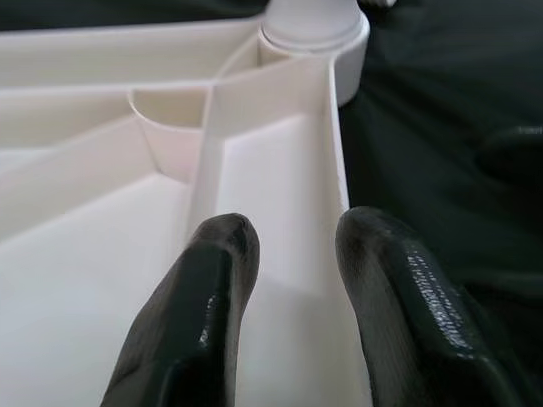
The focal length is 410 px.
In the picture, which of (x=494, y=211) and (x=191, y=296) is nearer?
(x=191, y=296)

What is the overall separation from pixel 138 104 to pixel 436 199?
14.2cm

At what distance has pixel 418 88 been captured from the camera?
0.214 metres

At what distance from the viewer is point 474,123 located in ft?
0.638

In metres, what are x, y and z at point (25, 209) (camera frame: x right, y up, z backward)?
(-0.106, -0.003, -0.174)

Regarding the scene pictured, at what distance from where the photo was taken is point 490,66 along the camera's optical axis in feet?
0.726

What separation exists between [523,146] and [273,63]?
11.9 cm

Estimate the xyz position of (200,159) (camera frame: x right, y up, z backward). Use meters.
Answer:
(-0.030, 0.019, -0.172)

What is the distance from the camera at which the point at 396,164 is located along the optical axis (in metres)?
0.188

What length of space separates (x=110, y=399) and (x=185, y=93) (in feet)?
0.518

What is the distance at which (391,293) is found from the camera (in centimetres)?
6.6

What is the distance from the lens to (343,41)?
0.201 meters

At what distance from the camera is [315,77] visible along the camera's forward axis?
0.197 metres

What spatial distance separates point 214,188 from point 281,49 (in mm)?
79

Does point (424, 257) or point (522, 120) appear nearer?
point (424, 257)

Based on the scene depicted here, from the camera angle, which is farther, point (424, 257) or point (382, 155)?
point (382, 155)

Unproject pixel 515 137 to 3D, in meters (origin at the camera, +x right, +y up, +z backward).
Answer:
(0.106, 0.029, -0.179)

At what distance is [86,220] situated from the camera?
17.8 cm

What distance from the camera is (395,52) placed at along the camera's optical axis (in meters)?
0.234

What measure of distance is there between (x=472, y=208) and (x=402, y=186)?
29 millimetres

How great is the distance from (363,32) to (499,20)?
10.2 cm
